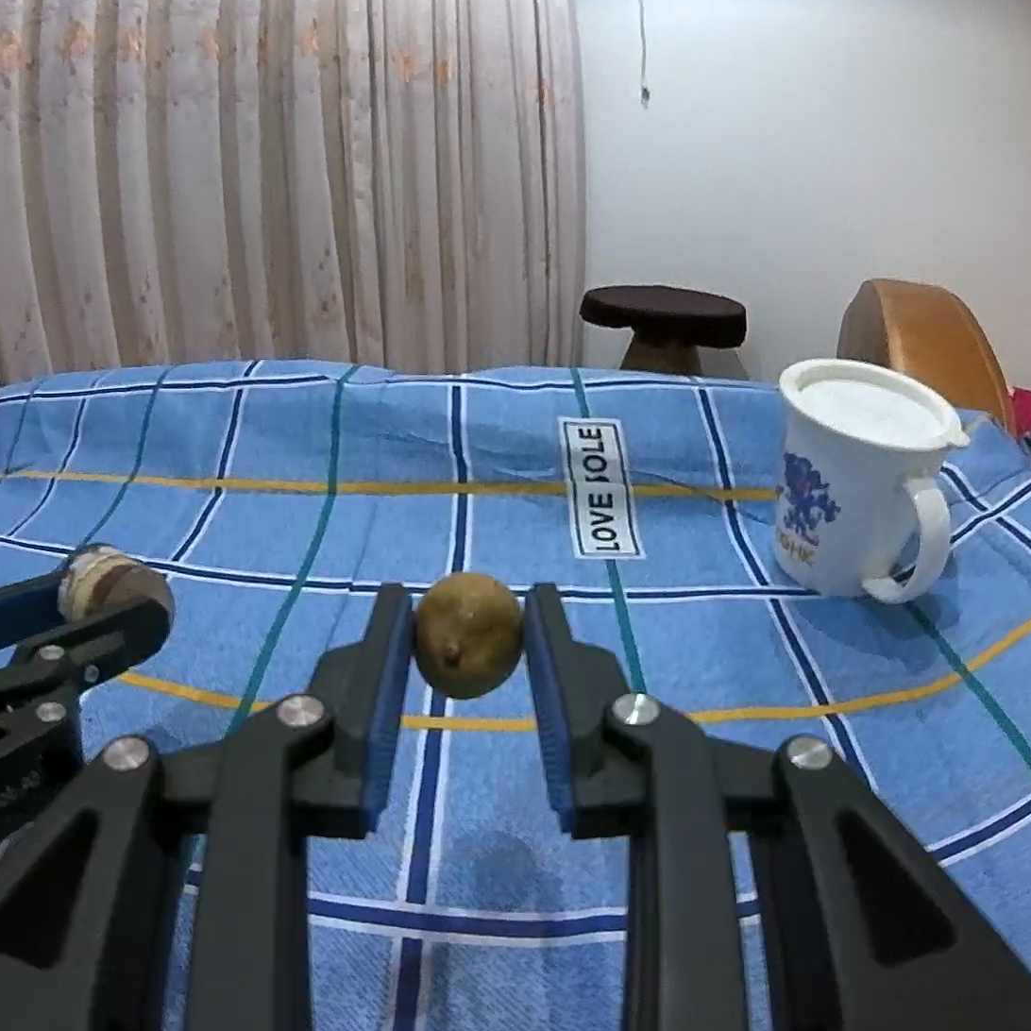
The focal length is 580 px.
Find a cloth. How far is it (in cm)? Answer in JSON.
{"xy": [487, 920], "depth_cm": 12.3}
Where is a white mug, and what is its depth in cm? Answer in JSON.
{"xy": [870, 438], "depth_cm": 19.9}
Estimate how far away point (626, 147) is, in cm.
217.7
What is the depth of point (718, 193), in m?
2.05
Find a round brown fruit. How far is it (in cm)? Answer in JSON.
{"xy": [466, 643], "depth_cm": 11.6}
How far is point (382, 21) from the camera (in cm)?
129.1
